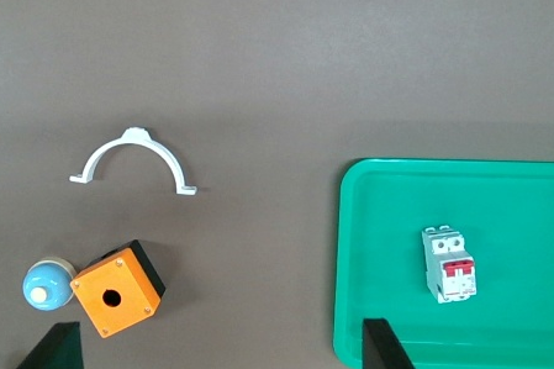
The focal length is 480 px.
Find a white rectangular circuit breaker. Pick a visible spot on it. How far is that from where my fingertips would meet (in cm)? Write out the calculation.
Where the fingertips would meet: at (222, 328), depth ≈ 16.4 cm
White rectangular circuit breaker: at (449, 263), depth ≈ 51.8 cm
Forward = object depth - fingertip depth = 51.8 - 16.4 = 35.4 cm
Right of the fingertips ≈ 22.4 cm
Down from the fingertips ≈ 5.8 cm
Straight-line distance = sqrt(forward^2 + right^2 + down^2) = sqrt(35.4^2 + 22.4^2 + 5.8^2) = 42.3 cm
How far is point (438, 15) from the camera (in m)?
0.54
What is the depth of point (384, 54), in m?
0.55
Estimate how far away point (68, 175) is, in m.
0.59
